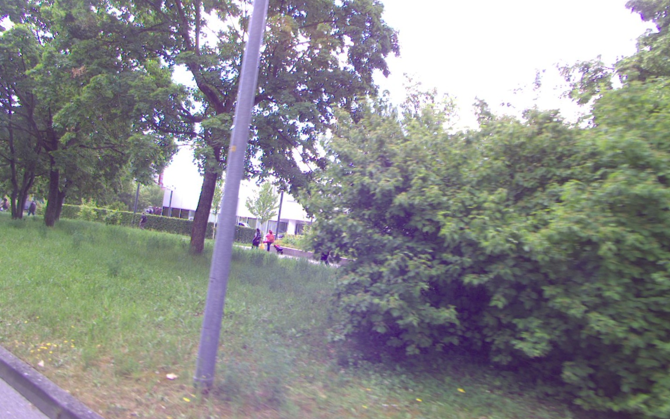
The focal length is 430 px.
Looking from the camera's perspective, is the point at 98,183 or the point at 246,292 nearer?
the point at 246,292

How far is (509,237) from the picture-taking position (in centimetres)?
421

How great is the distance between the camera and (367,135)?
643 centimetres

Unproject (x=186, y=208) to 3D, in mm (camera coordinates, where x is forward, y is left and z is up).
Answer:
(69083, 23687, 98)

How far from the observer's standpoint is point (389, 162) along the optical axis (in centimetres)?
601

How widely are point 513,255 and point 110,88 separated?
33.8 feet

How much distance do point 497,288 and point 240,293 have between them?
16.7ft

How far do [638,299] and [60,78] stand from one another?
1291 cm

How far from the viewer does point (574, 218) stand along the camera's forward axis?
388 cm

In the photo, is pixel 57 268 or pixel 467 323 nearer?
pixel 467 323

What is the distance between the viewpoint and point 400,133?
6796 millimetres

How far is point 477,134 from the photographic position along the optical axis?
492cm

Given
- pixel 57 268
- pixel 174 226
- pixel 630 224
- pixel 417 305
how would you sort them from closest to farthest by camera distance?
pixel 630 224 → pixel 417 305 → pixel 57 268 → pixel 174 226

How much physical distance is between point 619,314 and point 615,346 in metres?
0.39

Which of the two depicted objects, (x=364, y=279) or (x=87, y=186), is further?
(x=87, y=186)

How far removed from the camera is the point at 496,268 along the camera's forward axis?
173 inches

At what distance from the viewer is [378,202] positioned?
17.3 ft

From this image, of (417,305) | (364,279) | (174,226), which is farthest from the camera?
(174,226)

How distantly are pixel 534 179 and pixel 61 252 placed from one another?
391 inches

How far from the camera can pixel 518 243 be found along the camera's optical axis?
167 inches

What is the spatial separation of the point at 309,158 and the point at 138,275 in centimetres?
956

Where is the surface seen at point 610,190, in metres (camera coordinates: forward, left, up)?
(3.69, -2.32, 0.15)

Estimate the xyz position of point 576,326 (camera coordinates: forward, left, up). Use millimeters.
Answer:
(3966, -2211, -1038)
